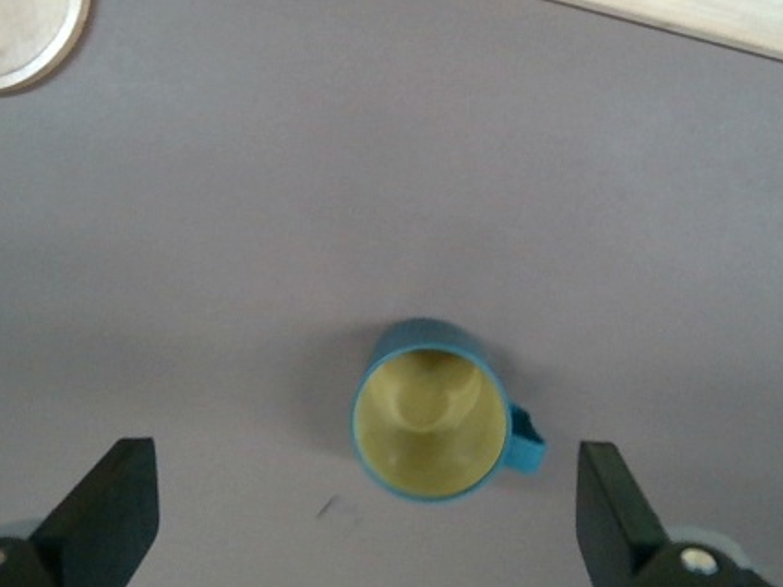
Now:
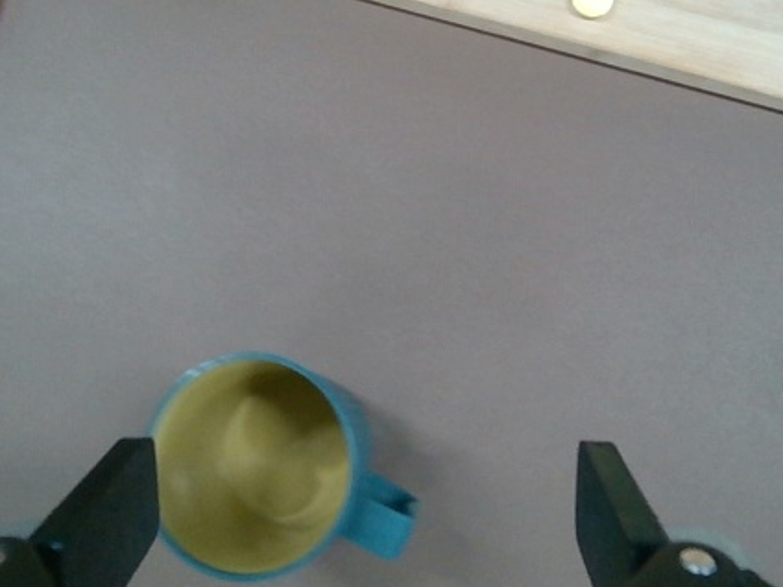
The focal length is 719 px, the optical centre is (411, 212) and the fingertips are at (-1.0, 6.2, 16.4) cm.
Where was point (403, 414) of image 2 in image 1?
[509, 343]
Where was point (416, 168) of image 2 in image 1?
[508, 138]
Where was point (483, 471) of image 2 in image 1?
[575, 383]
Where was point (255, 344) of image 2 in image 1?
[383, 298]
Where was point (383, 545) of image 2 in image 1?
[528, 466]
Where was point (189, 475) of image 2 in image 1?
[367, 422]
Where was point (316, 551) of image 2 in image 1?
[485, 477]
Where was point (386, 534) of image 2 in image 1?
[530, 459]
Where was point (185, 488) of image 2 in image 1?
[366, 431]
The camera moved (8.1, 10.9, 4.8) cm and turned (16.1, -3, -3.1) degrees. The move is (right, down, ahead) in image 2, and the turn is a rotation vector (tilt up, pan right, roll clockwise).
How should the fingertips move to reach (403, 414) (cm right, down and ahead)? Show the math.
Match in image 1: (509, 343)
Lens distortion: small
With the camera's turn undone = (509, 343) rotated by (-16.1, 3, 3.1) degrees = (546, 579)
Shift in y = 579 - 414 = 165 px
Pixels from centre = 579 - 212 = 367 px
Depth = (focal length × move down - pixels from centre × move ahead) / shift = (719 × 10.9 - 367 × 4.8) / 165 = (7837.1 - 1761.6) / 165 = 6075.5 / 165 = 36.8 cm
Right of the camera = (x - centre x) × depth / focal length = (403 - 411) × 36.8 / 719 = -0.4 cm
Down from the camera = (y - centre y) × depth / focal length = (414 - 212) × 36.8 / 719 = 10.3 cm
From the fingertips = (right, down, depth) - fingertips = (-0.4, 10.3, 36.8) - (-1.0, 6.2, 16.4) = (0.6, 4.1, 20.4) cm
Between the fingers? no
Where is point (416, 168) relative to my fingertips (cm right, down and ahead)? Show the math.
Match in image 1: (508, 138)
Lens distortion: small
With the camera's turn undone = (508, 138) rotated by (-16.1, 3, 3.1) degrees = (547, 348)
Shift in y = 348 - 168 = 180 px
Pixels from centre = 348 - 212 = 136 px
Depth = (focal length × move down - pixels from centre × move ahead) / shift = (719 × 10.9 - 136 × 4.8) / 180 = (7837.1 - 652.8) / 180 = 7184.3 / 180 = 39.9 cm
Right of the camera = (x - centre x) × depth / focal length = (416 - 411) × 39.9 / 719 = 0.3 cm
Down from the camera = (y - centre y) × depth / focal length = (168 - 212) × 39.9 / 719 = -2.4 cm
From the fingertips = (right, down, depth) - fingertips = (0.3, -2.4, 39.9) - (-1.0, 6.2, 16.4) = (1.3, -8.6, 23.5) cm
Between the fingers? no
